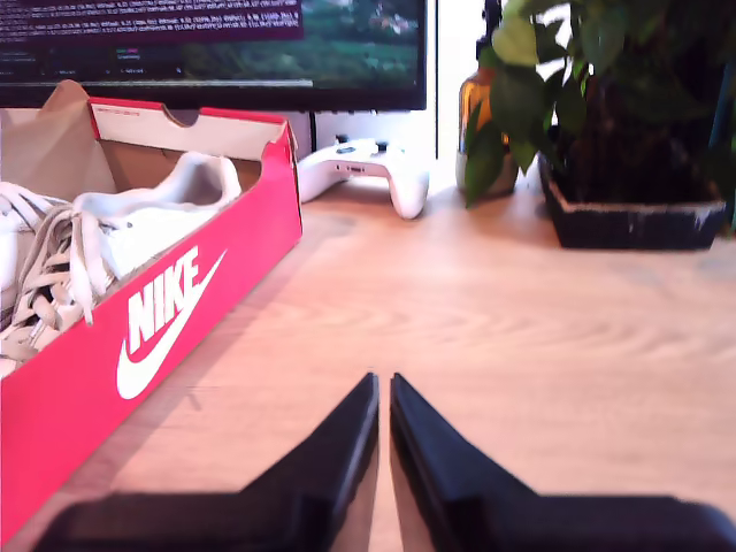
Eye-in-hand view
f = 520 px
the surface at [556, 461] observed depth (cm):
26.5
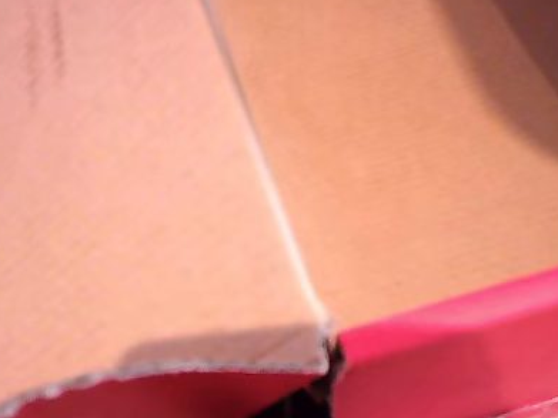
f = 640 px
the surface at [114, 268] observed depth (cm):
12.1
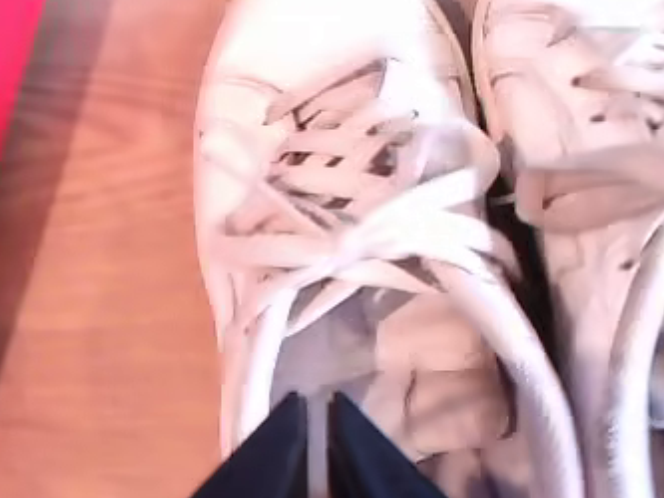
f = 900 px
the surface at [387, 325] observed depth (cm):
24.6
